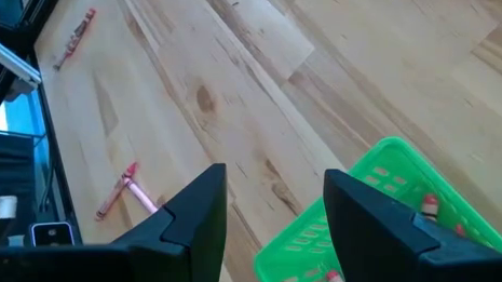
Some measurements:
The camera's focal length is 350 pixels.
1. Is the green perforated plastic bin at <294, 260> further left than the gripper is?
No
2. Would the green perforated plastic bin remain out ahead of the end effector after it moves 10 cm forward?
No
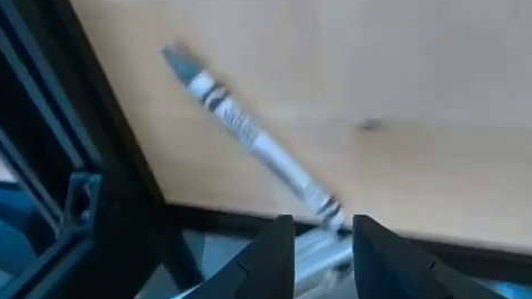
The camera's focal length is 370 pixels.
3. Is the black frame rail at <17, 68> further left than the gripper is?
Yes
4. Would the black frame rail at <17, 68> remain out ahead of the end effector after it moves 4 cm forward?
Yes
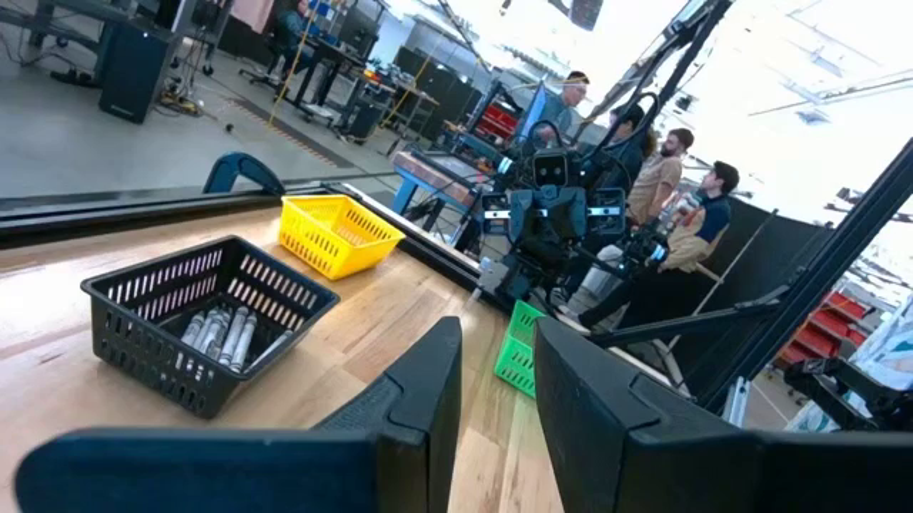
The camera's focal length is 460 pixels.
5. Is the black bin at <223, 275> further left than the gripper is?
Yes
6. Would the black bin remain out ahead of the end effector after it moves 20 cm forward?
Yes
